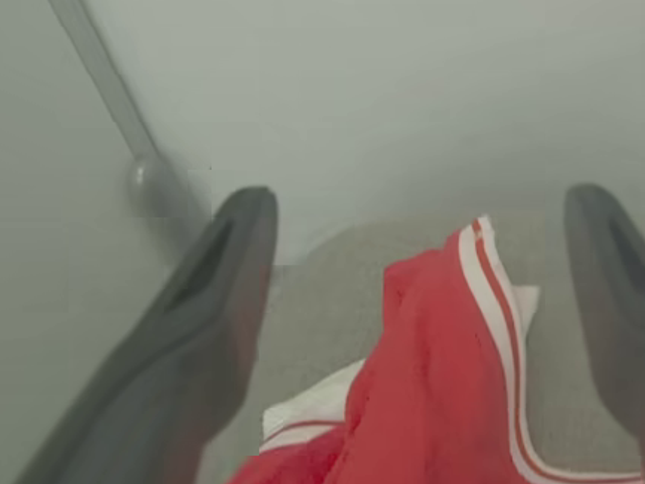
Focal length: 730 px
[request] What distance is the spot at column 60, row 194 from the camera at?
A. 183 mm B. 598 mm C. 331 mm
[reply] B. 598 mm
[request] From the camera's point of view, is the spot at column 431, row 5 or the spot at column 553, row 298 farther away?
A. the spot at column 553, row 298 B. the spot at column 431, row 5
[reply] B. the spot at column 431, row 5
[request] How far away from the viewer does the spot at column 268, row 37 sit?
A. 999 mm B. 562 mm
[reply] B. 562 mm
